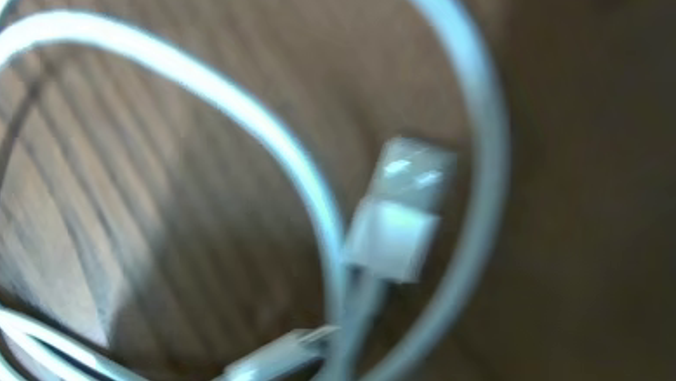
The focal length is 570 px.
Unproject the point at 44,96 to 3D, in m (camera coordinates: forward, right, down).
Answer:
(0.117, -0.063, -0.020)

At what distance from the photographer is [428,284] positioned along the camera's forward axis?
0.114 metres

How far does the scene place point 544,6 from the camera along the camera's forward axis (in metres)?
0.117

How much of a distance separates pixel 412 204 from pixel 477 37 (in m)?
0.036

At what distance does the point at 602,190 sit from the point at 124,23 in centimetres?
10.3

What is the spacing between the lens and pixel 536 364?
0.112 m

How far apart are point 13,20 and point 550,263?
122 mm

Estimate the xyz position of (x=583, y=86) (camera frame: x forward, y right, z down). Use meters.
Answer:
(0.116, 0.048, -0.020)

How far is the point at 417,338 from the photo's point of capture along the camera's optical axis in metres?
0.113

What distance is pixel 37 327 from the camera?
11.3 cm

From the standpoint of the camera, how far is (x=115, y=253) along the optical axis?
4.53 inches

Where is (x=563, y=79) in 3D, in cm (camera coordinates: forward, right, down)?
(11.6, 4.4, -2.2)

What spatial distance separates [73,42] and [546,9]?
0.318 ft

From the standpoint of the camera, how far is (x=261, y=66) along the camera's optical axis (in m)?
0.117

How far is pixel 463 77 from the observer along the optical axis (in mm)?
117

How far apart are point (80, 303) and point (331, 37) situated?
76 mm

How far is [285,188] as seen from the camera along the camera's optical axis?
0.115 m
